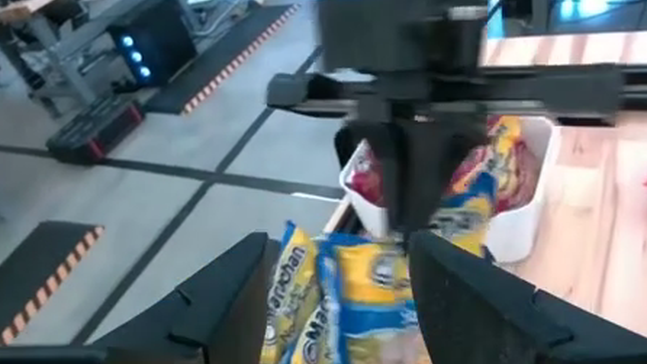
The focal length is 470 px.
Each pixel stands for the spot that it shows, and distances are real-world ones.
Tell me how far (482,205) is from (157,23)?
3694 millimetres

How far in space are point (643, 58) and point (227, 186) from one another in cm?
192.3

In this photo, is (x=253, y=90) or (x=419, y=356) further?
(x=253, y=90)

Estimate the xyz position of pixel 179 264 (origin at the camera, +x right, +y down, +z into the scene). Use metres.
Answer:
(-0.623, 0.354, 1.989)

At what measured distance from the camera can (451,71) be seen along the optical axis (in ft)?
0.760

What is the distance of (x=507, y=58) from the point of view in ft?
2.476

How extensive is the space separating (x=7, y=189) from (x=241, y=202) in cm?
194.9

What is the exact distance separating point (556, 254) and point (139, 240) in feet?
6.763

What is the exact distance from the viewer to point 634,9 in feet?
7.154

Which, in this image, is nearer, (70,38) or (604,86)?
(604,86)

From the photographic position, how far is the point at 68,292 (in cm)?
206.7

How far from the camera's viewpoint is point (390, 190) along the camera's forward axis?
26.2cm

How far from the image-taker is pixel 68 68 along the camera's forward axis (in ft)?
10.561

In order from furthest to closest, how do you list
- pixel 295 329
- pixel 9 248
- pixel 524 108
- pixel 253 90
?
1. pixel 253 90
2. pixel 9 248
3. pixel 295 329
4. pixel 524 108

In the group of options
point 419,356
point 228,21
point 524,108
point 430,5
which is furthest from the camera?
point 228,21

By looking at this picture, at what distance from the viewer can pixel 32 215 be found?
8.817 ft

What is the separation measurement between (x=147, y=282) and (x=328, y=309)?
70.11 inches

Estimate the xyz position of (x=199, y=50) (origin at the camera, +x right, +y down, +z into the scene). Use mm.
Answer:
(-1072, -1136, 3951)

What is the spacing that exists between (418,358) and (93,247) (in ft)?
7.516

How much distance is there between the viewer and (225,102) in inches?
120.79

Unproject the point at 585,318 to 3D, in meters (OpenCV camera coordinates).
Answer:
(0.037, 0.019, 0.069)

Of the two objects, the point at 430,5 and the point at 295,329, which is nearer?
the point at 430,5

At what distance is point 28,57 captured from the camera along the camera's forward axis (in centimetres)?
351.6
